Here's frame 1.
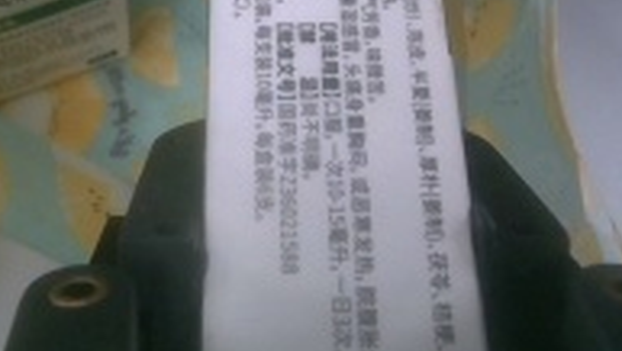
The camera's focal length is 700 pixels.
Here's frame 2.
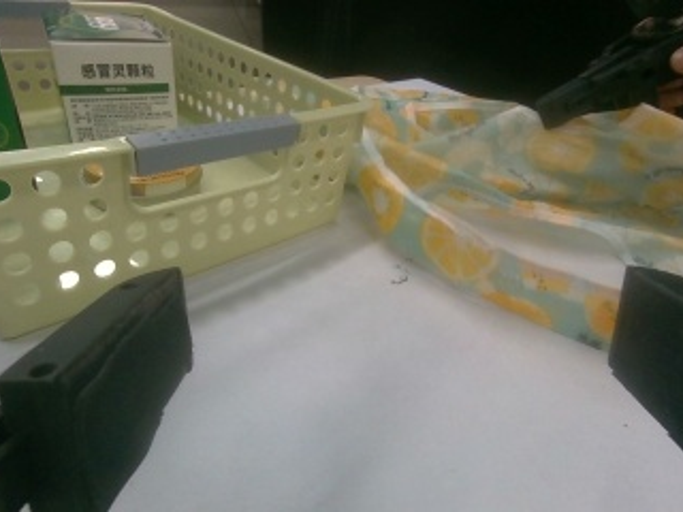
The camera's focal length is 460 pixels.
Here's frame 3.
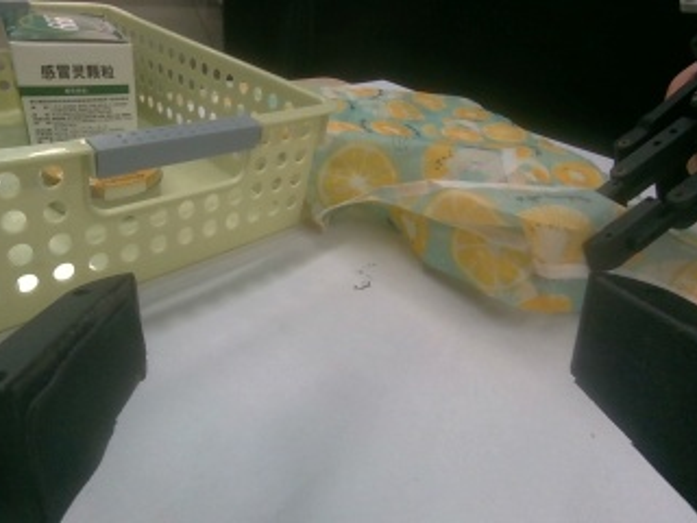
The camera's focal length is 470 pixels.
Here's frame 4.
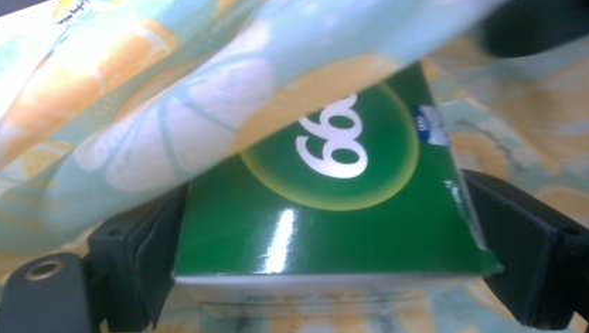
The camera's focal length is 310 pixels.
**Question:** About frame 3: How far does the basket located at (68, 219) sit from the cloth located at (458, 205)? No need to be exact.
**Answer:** ~0.19 m

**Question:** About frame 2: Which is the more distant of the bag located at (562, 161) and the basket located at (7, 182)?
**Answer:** the bag

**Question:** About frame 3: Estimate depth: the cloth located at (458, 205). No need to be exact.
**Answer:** ~0.27 m

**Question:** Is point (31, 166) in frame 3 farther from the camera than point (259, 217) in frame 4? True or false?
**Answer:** true

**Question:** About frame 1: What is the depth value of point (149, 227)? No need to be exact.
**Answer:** ~0.07 m

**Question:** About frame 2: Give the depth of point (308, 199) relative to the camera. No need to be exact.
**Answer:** ~0.28 m

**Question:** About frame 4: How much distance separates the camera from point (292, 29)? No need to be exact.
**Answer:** ~0.06 m

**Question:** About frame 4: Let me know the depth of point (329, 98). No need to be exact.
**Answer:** ~0.06 m

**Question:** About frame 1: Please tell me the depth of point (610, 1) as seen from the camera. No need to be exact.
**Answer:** ~0.30 m

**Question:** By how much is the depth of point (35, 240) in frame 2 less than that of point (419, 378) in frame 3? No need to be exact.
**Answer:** 0.04 m

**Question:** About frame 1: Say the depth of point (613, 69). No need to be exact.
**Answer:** ~0.29 m

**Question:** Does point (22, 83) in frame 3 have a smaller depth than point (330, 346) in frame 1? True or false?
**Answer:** false

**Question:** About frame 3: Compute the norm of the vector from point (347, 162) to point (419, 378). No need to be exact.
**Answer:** ~0.15 m

